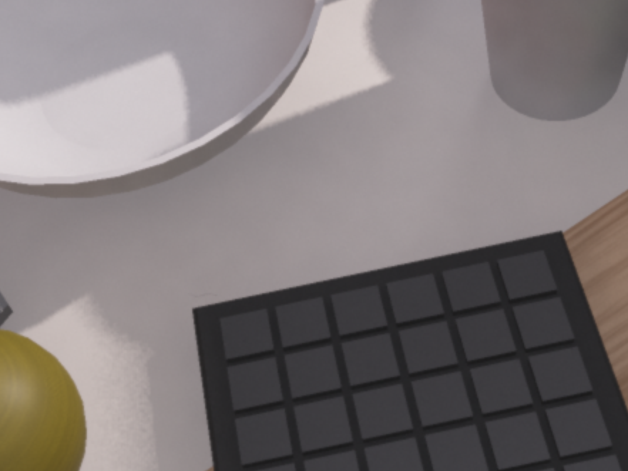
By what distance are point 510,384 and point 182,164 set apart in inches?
5.25

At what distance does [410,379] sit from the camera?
36.4 centimetres

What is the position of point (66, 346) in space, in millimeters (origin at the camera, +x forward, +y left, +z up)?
(406, 88, -39)

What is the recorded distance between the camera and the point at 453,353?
0.36m

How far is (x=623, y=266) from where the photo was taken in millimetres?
395

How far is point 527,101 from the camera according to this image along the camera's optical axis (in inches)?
17.05

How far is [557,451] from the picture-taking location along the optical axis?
1.127 feet

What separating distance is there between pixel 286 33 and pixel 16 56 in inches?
4.66

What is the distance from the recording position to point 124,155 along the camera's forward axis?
17.61 inches

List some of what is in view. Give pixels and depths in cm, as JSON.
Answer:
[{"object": "bowl", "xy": [91, 47], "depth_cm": 48.4}]

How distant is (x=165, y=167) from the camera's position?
15.28 inches

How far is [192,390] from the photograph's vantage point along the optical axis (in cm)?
39.0

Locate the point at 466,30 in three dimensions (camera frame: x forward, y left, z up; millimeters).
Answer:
(471, -63, 84)
